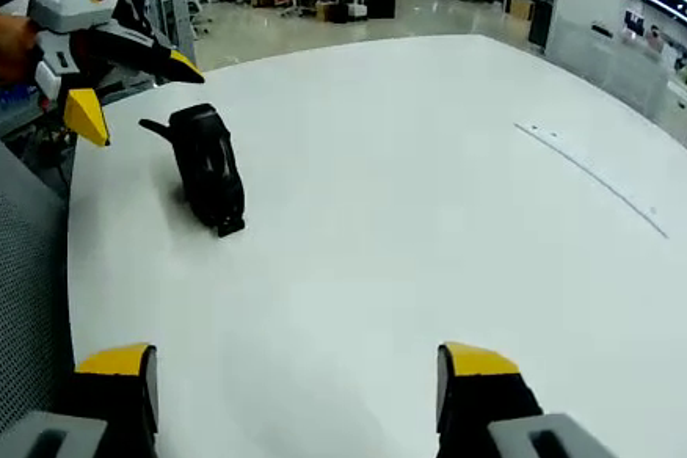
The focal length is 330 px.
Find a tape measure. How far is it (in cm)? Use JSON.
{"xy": [207, 168], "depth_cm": 25.5}
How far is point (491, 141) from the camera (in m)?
0.378
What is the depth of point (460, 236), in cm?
25.9
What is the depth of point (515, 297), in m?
0.206
